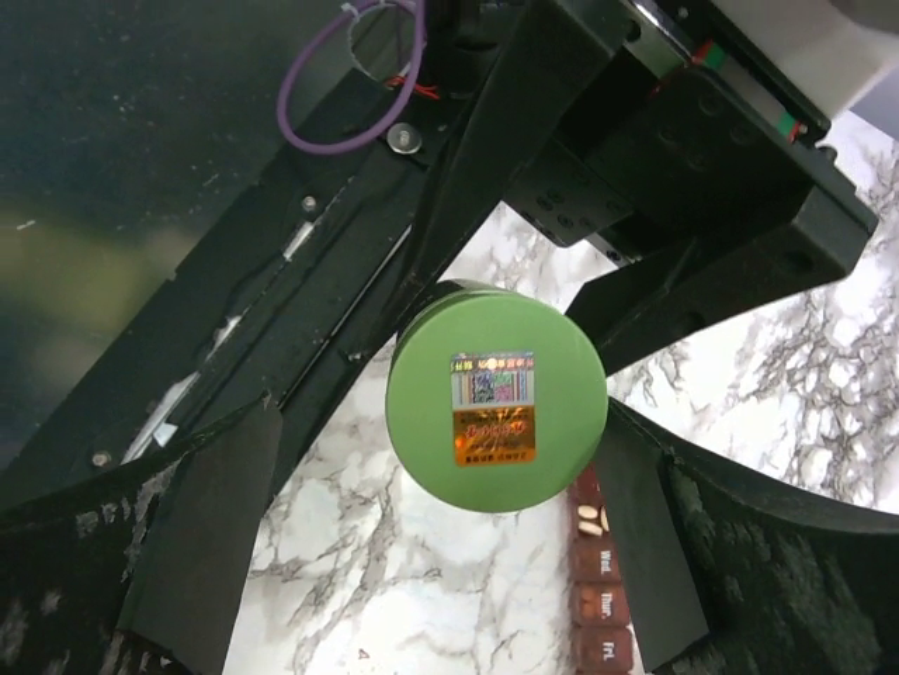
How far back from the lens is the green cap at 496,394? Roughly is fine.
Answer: about 12 cm
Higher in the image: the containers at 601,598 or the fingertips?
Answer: the fingertips
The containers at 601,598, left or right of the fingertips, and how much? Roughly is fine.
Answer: right: 11 cm
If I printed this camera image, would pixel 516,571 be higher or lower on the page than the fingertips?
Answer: lower
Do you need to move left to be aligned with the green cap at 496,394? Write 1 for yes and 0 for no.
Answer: 0
